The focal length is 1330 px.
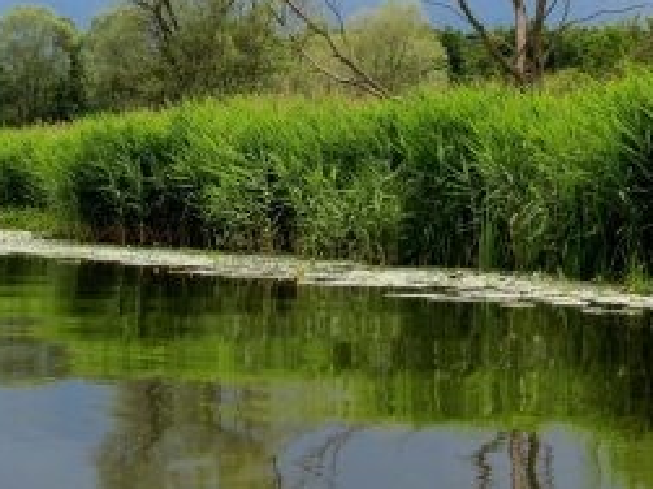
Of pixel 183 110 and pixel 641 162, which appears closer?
pixel 641 162

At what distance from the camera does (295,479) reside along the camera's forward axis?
175 inches

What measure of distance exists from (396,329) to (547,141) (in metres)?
4.37

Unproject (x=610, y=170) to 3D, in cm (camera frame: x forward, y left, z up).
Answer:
(1178, -246, 65)

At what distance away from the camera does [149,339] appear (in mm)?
8161

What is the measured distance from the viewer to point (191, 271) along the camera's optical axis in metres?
13.5

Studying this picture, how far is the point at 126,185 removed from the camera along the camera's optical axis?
18.1 metres

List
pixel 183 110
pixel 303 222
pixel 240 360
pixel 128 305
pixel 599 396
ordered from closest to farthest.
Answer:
pixel 599 396, pixel 240 360, pixel 128 305, pixel 303 222, pixel 183 110

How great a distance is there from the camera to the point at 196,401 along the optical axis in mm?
5928

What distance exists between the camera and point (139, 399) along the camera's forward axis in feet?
19.6

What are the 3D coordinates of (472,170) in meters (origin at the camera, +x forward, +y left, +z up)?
(13.37, -1.44, 0.74)

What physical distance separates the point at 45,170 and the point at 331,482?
15.8 meters

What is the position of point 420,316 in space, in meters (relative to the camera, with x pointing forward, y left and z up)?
(9.36, -0.65, -0.49)

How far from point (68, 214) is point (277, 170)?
489 centimetres

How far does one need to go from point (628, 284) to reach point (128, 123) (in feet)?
28.6

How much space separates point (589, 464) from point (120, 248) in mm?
13067

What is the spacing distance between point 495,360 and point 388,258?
696 cm

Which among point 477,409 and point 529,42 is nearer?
point 477,409

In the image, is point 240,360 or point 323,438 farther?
point 240,360

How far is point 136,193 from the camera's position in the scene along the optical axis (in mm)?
17732

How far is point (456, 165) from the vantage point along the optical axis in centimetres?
1360

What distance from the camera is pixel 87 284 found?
12.2 metres

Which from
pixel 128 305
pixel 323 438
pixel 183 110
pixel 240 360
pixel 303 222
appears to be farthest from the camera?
pixel 183 110
